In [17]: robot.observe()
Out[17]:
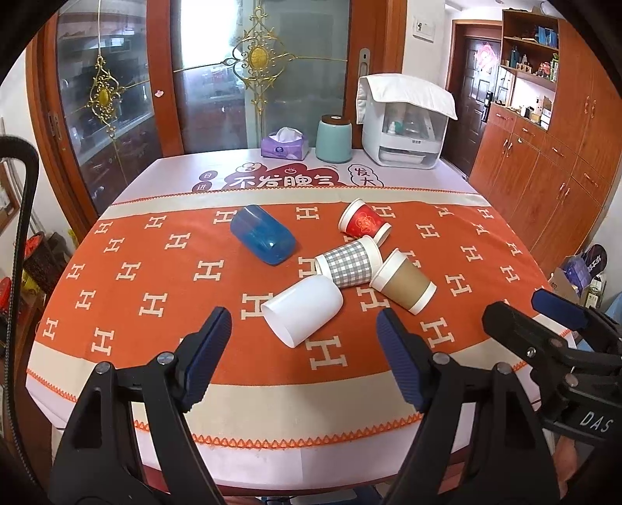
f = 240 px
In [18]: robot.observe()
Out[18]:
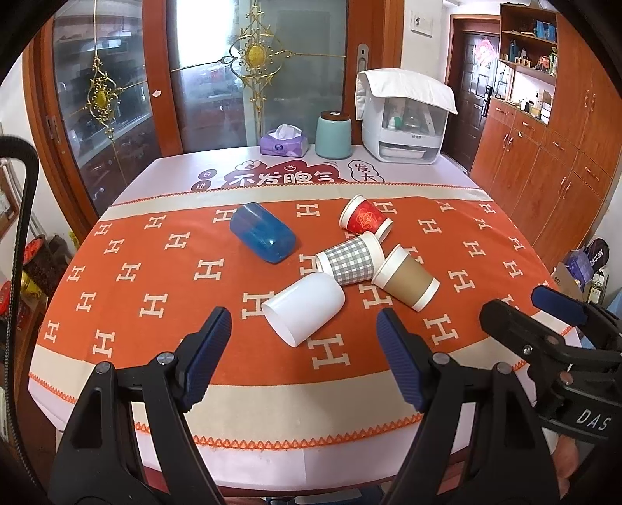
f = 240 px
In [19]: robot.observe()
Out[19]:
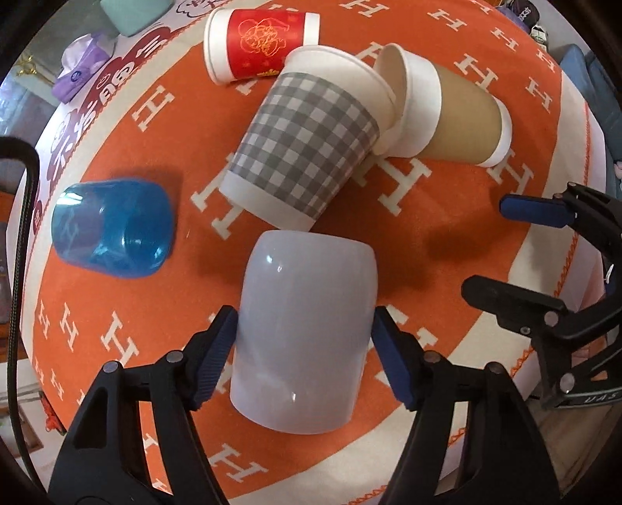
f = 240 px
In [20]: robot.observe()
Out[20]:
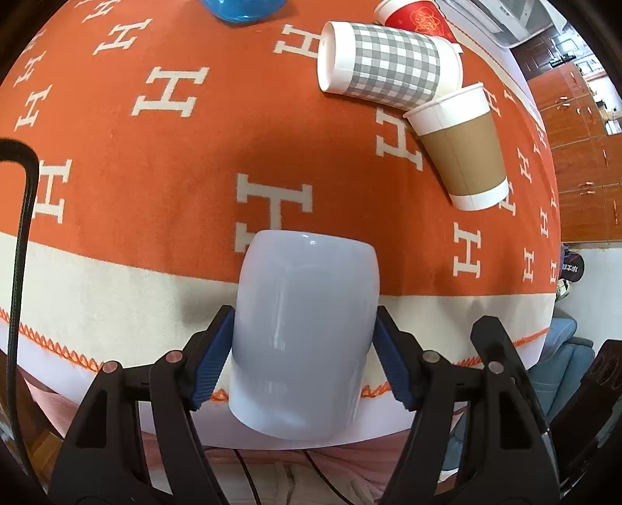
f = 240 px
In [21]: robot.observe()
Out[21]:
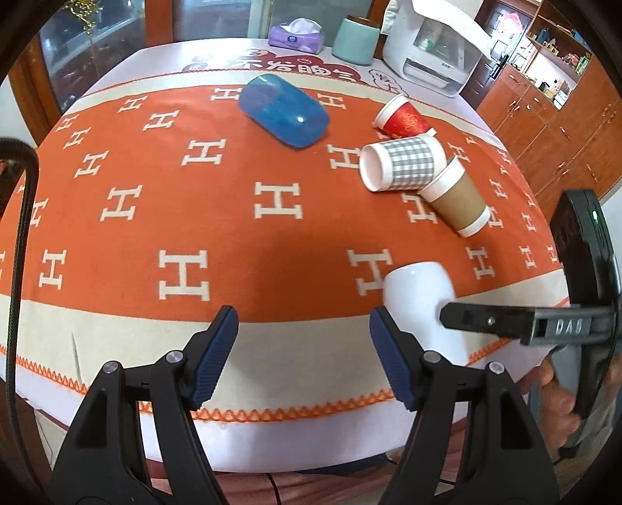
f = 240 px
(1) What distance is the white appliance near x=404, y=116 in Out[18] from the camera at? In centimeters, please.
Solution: roughly 61.7 centimeters
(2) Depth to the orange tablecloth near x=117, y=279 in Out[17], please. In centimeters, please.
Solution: roughly 34.8 centimeters
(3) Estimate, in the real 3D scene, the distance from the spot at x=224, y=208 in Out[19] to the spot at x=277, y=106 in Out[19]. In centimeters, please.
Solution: roughly 8.5 centimeters
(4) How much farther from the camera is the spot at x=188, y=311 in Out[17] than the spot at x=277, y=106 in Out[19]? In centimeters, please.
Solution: 22.5 centimeters
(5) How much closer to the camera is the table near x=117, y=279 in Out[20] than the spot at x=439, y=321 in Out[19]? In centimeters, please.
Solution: 2.6 centimeters
